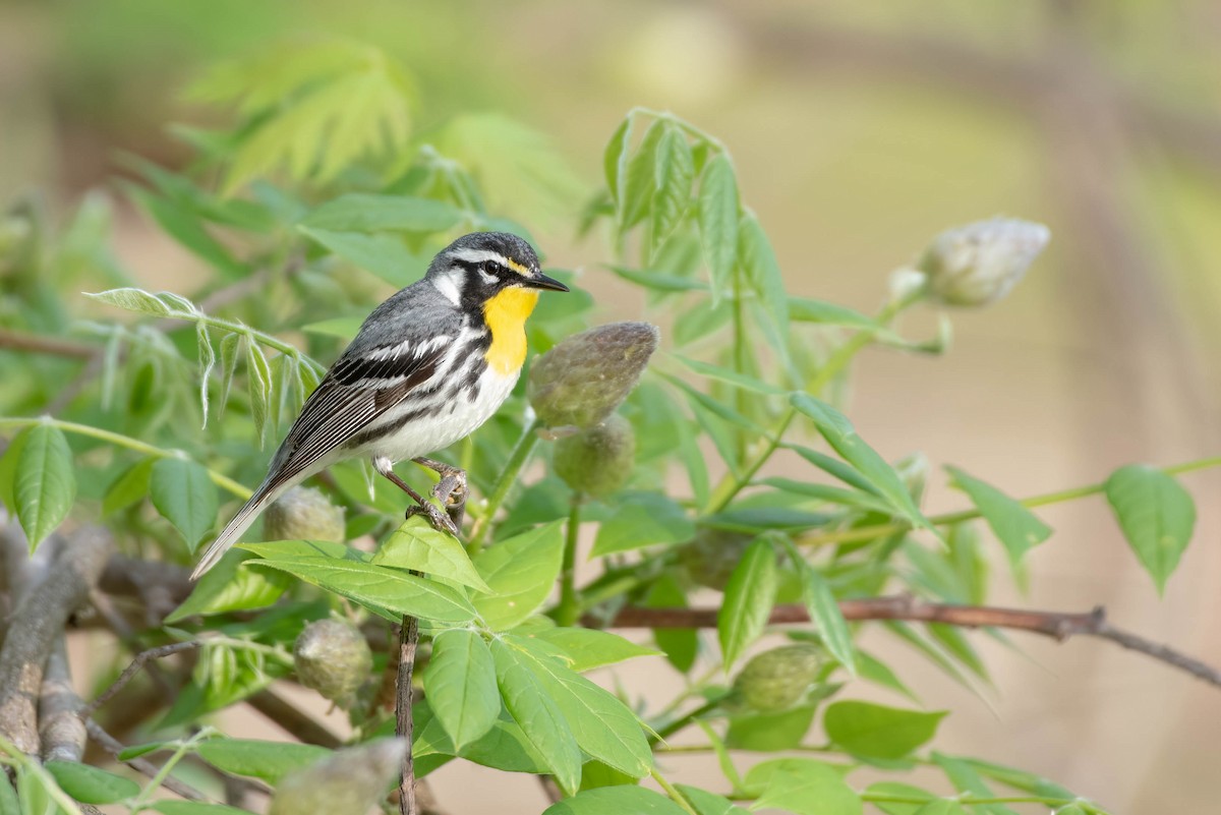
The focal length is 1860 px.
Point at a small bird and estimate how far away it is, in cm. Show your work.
Location: (414, 374)
Endpoints: (190, 576), (535, 254)
Size in the image = sqrt((535 - 190)^2 + (576 - 254)^2) = 472 px
True size ≈ 13.2 cm
Distance from the camera = focal length * true size / size in the image = 1860 * 13.2 / 472 = 52.0 cm
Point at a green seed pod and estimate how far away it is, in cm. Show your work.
Location: (590, 373)
Endpoints: (535, 411), (655, 329)
Size in the image = sqrt((655 - 535)^2 + (411 - 329)^2) = 145 px
True size ≈ 3.5 cm
Distance from the camera = focal length * true size / size in the image = 1860 * 3.5 / 145 = 44.9 cm
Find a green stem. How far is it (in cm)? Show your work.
Location: (569, 569)
Endpoints: (566, 625), (575, 493)
Size in the image = sqrt((575 - 566)^2 + (625 - 493)^2) = 132 px
True size ≈ 3.3 cm
Distance from the camera = focal length * true size / size in the image = 1860 * 3.3 / 132 = 46.5 cm
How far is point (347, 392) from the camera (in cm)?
51.5
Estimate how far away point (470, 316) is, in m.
0.553
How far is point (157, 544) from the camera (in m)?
0.573
